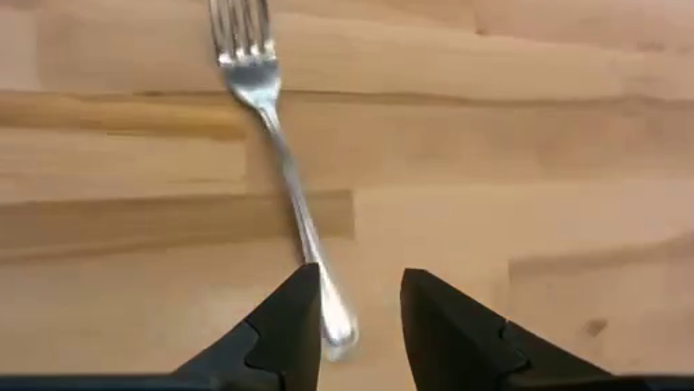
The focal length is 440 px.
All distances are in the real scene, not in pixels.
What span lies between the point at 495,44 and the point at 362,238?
0.148 m

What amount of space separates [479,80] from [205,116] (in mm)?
161

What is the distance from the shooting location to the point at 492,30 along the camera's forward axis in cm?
27.5

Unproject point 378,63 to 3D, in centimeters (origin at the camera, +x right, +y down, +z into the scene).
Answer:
(1.7, -7.2, 24.3)

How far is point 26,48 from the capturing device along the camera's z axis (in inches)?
7.04

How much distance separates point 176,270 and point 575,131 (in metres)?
0.258

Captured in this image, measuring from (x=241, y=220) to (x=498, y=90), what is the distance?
0.173 metres

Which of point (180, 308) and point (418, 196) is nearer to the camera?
point (180, 308)

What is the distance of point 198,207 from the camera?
200 millimetres

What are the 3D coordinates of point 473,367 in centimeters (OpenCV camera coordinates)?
(1.9, 2.6, 6.7)

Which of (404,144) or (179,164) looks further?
(404,144)

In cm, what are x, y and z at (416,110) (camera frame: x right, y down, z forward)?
(3.9, -4.7, 25.0)

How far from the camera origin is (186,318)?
0.194 meters

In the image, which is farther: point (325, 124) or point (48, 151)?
point (325, 124)

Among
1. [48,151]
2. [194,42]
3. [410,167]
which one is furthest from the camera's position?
[410,167]

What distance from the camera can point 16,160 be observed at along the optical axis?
0.174 metres

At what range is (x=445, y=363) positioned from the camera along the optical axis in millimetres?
78

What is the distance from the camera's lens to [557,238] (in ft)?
0.922

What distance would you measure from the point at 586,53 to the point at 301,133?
0.210 m

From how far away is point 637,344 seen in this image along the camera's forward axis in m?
0.300

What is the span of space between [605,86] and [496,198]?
12.2 cm

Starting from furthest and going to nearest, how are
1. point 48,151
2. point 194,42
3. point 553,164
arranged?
point 553,164 > point 194,42 > point 48,151

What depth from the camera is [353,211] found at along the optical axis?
9.05 inches
